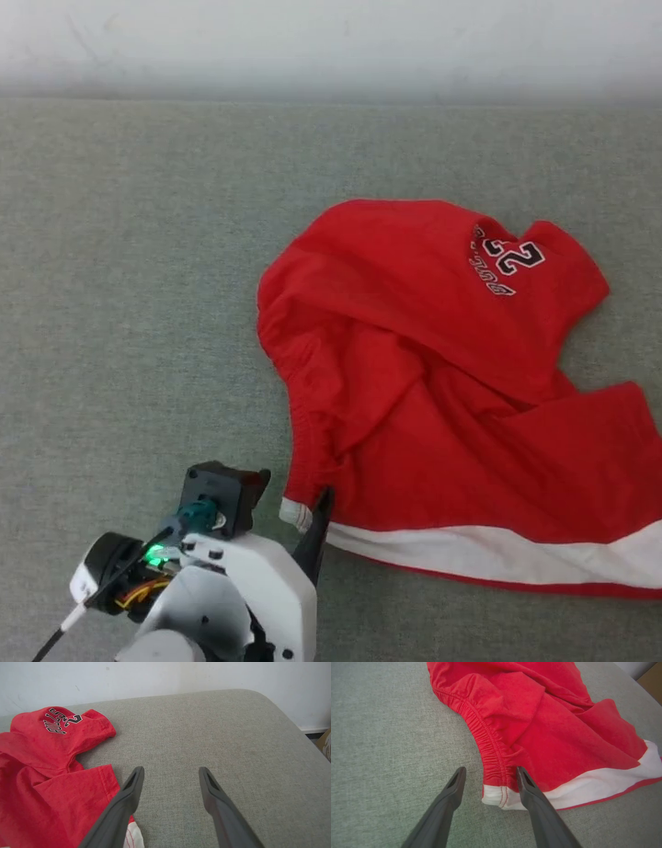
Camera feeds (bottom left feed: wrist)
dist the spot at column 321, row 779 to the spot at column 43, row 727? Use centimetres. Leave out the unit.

43.3

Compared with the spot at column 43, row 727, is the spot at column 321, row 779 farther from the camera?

no

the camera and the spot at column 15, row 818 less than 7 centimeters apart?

no

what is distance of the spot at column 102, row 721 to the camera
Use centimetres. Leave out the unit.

27.2

